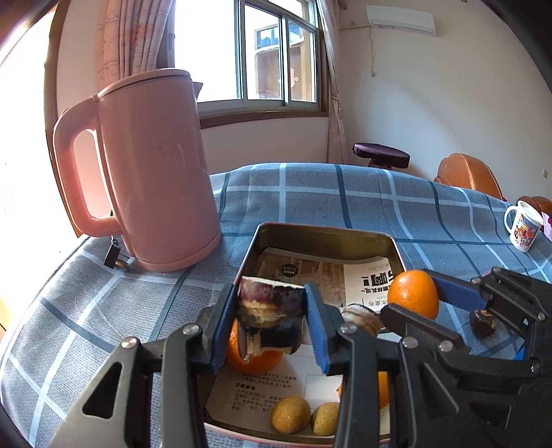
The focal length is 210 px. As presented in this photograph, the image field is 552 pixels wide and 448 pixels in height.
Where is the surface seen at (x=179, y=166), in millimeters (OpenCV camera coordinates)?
(-98, -76, 207)

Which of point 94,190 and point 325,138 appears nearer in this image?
point 94,190

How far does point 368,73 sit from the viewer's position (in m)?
1.690

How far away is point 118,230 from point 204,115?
1.051m

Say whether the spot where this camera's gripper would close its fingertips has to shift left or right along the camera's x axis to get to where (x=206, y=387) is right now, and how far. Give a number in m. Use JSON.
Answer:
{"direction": "left", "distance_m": 0.047}

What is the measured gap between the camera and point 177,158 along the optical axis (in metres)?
0.201

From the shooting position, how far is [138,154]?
17.3 cm

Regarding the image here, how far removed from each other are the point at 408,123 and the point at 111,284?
2.692m

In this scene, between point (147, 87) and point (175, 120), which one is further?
point (175, 120)

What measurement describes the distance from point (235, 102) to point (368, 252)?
1319 millimetres

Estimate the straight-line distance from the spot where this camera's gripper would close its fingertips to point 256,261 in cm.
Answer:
10.4

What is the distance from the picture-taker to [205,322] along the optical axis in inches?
3.29

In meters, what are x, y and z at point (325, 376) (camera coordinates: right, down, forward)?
(0.043, 0.109, 0.134)

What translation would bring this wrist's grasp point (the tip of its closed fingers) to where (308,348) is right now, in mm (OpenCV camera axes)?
(32, 59, 25)

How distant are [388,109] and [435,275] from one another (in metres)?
2.569

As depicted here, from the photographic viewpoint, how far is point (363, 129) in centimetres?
211.8

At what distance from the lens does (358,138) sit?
87.02 inches

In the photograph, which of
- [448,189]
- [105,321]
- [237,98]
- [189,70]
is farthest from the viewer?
[237,98]

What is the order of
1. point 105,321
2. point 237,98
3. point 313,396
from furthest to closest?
point 237,98 → point 105,321 → point 313,396

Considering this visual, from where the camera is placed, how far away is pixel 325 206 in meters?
0.342

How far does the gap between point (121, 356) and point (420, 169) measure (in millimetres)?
2729

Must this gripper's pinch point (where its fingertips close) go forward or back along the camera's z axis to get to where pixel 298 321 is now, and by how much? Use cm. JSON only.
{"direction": "back", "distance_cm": 2.6}

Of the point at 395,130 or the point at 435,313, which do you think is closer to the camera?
the point at 435,313

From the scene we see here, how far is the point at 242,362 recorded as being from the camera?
4.66 inches

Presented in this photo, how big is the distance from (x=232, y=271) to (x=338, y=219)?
7.49 inches

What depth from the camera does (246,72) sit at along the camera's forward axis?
1.097m

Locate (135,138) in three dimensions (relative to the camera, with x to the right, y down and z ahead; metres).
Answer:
(-0.134, -0.097, 0.162)
